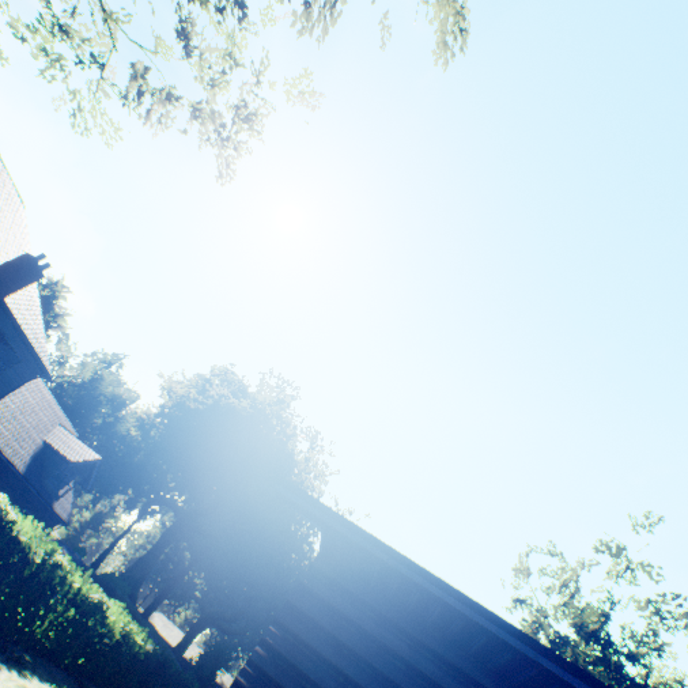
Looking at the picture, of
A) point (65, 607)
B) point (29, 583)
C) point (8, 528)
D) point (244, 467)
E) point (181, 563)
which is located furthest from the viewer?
point (181, 563)

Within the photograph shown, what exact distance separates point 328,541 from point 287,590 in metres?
60.8

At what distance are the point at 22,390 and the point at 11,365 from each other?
5.06 meters

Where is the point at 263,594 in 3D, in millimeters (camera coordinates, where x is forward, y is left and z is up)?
(54345, 10574, -32504)

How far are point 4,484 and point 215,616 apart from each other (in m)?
49.0

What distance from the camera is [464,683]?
4519mm

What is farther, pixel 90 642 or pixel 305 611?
pixel 90 642

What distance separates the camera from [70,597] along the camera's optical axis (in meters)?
13.3

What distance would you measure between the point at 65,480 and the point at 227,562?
1393 inches

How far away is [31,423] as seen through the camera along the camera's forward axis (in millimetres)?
23014

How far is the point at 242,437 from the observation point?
162 ft

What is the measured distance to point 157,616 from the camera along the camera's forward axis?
6622 centimetres

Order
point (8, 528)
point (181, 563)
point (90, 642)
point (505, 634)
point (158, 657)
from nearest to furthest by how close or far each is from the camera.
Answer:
point (505, 634) → point (8, 528) → point (90, 642) → point (158, 657) → point (181, 563)

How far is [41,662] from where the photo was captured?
41.6ft

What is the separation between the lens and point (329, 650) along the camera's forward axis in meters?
4.64

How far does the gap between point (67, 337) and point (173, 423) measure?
30764mm

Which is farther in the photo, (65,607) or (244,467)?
(244,467)

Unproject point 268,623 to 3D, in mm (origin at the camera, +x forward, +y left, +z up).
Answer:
(56888, 10354, -37956)

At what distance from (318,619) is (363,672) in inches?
27.3

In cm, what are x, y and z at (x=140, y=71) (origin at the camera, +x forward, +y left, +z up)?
(966, 453, 599)

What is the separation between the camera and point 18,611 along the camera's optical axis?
38.8 feet

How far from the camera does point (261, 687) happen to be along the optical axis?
4.35 metres

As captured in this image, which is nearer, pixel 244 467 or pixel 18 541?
pixel 18 541
